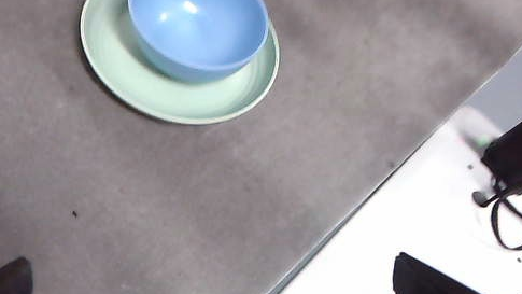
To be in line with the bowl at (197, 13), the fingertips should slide 20 millimeters left.
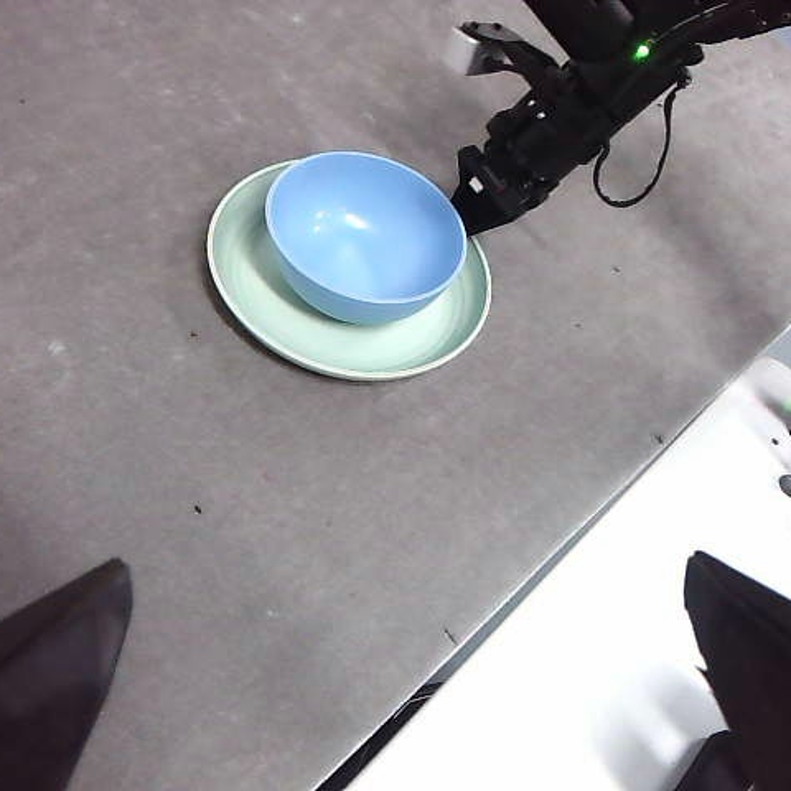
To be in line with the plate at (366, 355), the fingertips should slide 31 millimeters left.
